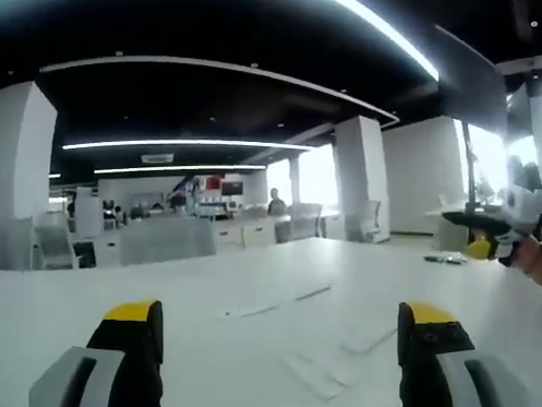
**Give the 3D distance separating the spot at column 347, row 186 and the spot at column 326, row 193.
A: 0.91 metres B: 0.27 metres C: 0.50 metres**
A

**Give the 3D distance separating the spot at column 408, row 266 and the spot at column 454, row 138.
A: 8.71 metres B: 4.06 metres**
B

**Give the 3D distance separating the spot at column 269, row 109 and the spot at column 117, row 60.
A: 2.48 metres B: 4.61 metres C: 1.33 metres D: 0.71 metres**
A

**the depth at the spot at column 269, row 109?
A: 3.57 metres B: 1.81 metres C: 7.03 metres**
A

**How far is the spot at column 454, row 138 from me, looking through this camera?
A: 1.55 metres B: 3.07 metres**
B

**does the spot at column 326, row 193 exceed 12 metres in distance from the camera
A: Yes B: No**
B

